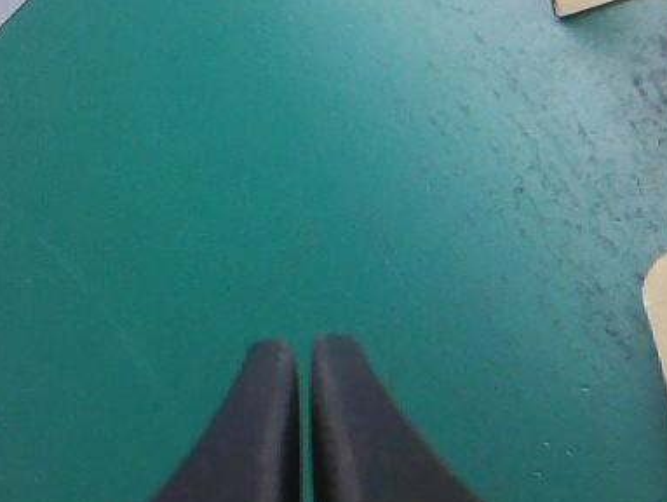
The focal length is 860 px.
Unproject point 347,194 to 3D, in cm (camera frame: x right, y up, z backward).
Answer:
(0.7, 3.0, -45.2)

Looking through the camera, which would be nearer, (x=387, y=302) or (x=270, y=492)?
(x=270, y=492)

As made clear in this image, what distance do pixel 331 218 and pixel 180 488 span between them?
37.5cm

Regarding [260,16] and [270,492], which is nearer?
[270,492]

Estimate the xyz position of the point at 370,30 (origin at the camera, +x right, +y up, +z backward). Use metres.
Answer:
(0.020, 0.119, -0.459)

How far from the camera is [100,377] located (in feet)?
1.68

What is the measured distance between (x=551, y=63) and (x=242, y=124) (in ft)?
0.57

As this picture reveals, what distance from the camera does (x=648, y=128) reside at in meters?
0.39

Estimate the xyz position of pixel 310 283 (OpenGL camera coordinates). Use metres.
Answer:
(-0.012, -0.017, -0.455)

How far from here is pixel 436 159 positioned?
432mm

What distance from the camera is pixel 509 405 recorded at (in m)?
0.40

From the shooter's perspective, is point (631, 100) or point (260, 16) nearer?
point (631, 100)

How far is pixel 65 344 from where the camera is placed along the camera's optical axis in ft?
1.73

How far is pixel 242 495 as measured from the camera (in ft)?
0.26

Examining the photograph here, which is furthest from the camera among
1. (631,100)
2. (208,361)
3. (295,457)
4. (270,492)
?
(208,361)

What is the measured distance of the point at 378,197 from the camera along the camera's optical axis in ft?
1.46

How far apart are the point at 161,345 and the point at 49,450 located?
99mm

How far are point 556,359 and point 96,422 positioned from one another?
0.27 meters

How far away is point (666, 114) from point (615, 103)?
22 millimetres

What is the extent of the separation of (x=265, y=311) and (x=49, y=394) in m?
0.16

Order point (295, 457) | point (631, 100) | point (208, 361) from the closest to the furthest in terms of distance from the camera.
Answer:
point (295, 457) < point (631, 100) < point (208, 361)

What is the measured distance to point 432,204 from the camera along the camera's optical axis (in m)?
0.43

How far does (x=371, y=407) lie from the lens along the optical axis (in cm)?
9.7
